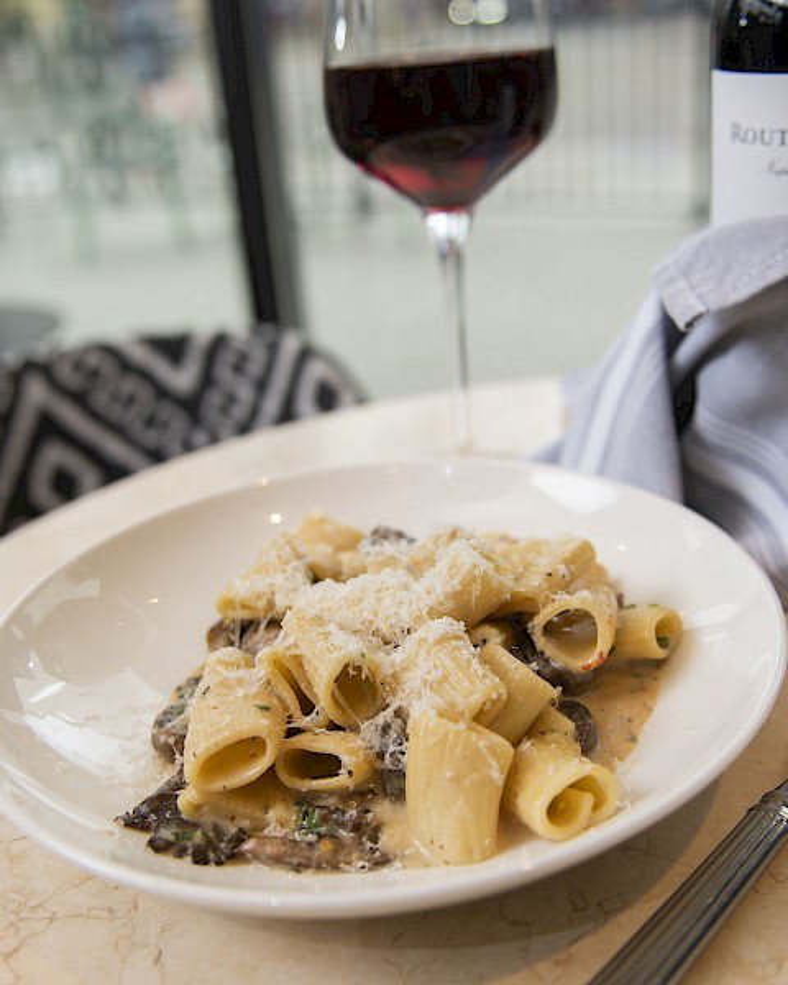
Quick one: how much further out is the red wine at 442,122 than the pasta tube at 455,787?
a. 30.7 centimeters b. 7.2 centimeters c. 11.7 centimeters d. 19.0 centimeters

d

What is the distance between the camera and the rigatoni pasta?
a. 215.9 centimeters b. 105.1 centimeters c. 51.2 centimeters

c

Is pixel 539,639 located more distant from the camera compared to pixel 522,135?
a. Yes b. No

b

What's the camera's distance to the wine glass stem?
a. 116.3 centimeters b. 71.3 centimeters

b

